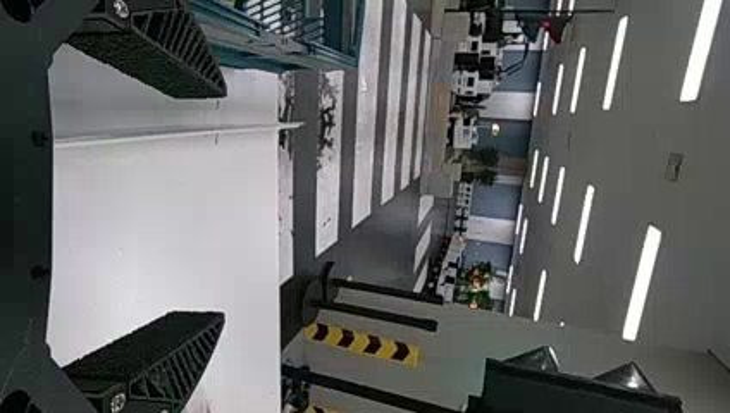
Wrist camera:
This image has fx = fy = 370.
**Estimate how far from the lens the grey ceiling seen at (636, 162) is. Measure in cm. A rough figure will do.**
418

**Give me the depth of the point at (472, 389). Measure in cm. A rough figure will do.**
230

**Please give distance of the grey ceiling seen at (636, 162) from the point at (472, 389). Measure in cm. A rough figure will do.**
346

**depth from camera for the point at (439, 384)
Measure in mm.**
2371

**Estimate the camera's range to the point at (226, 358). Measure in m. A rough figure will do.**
0.52

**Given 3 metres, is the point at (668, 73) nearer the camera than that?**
no

